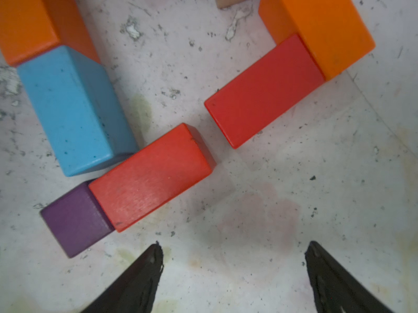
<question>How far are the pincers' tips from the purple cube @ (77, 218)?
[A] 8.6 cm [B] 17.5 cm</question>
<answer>[A]</answer>
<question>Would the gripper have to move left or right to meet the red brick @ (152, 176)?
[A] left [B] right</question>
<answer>[A]</answer>
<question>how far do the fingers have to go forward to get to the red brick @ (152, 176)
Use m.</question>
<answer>0.016 m</answer>
